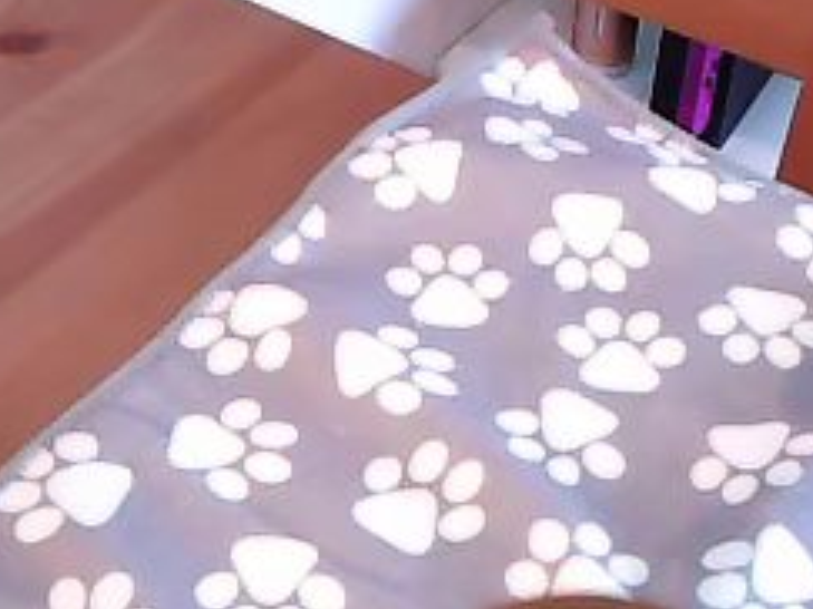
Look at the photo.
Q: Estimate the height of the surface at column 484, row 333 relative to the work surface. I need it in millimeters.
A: 0
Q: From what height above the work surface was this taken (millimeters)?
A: 282
